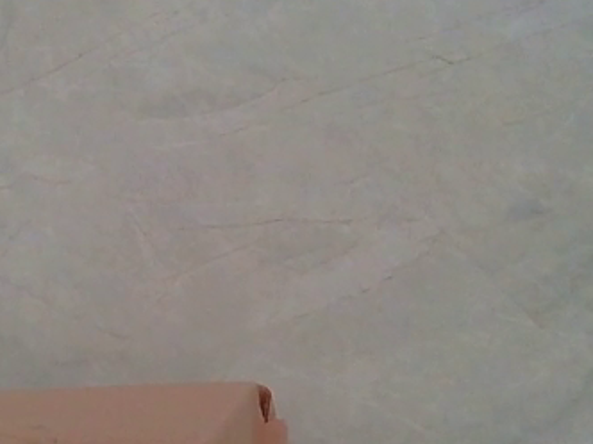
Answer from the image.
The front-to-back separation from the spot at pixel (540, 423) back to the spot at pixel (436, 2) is 6.0 centimetres.
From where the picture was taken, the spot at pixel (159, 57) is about 26.0 centimetres away.
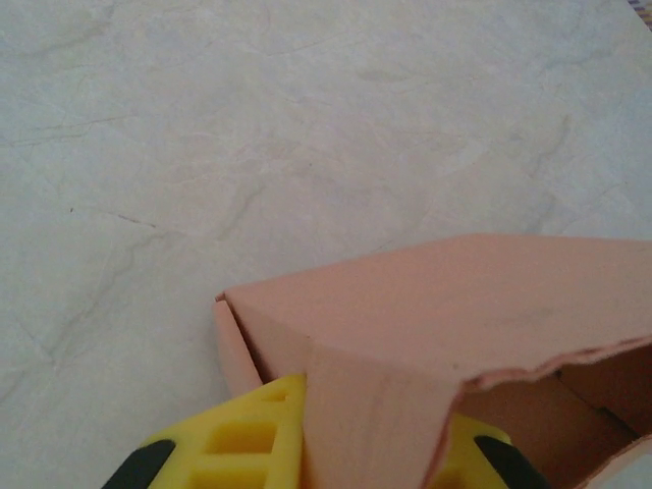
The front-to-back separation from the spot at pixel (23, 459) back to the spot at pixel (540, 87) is 20.2 centimetres.
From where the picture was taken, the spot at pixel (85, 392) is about 15.7 centimetres away.
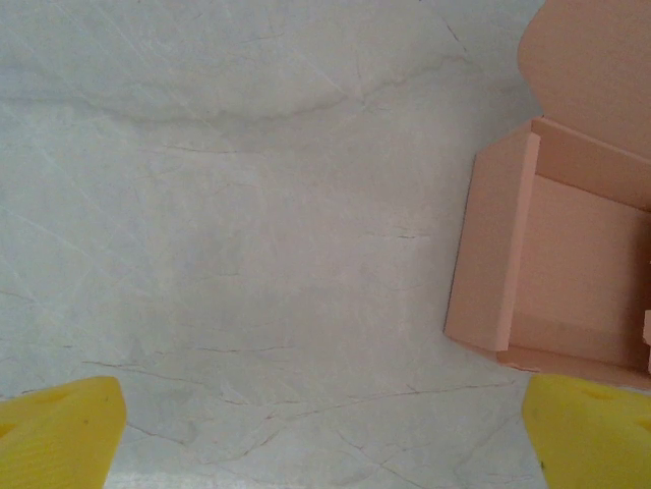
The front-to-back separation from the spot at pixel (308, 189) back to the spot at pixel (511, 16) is 3.5 centimetres.
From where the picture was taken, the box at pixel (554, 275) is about 22.8 centimetres away.
